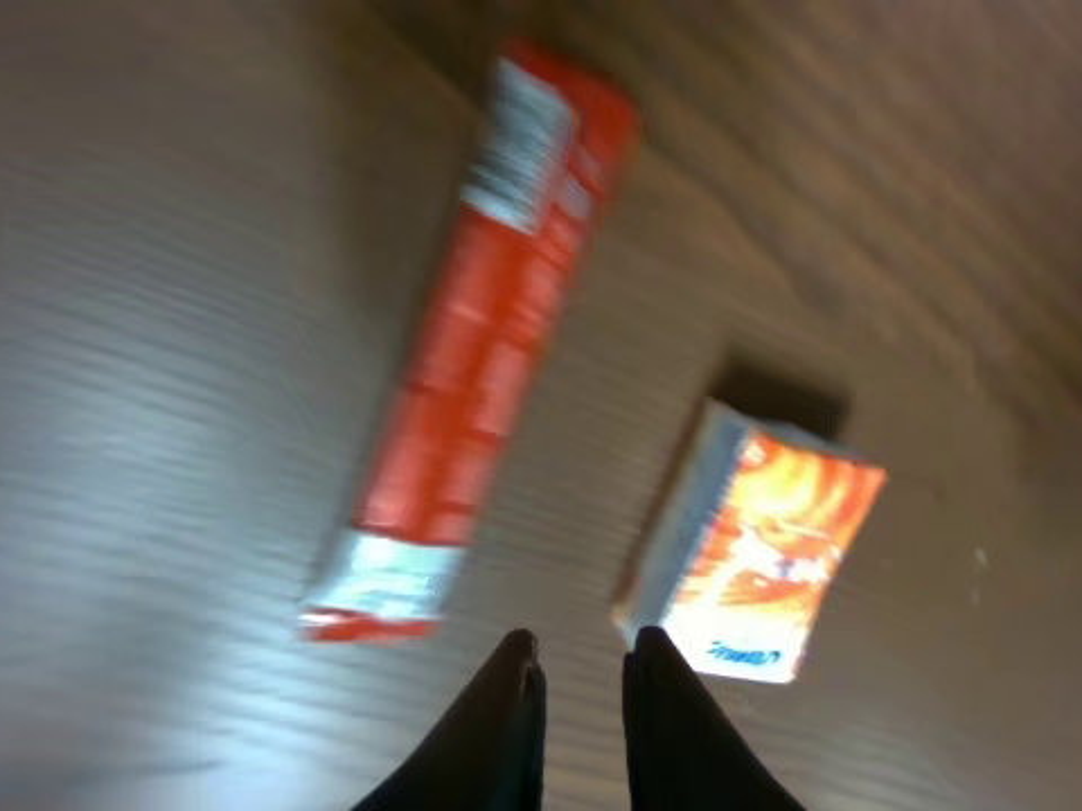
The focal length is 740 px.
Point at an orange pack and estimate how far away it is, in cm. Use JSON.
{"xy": [564, 120], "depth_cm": 17.2}
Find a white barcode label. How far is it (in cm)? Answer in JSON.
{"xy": [510, 176], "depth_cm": 16.9}
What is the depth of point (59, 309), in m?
0.16
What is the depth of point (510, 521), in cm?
20.6
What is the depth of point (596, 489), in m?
0.21
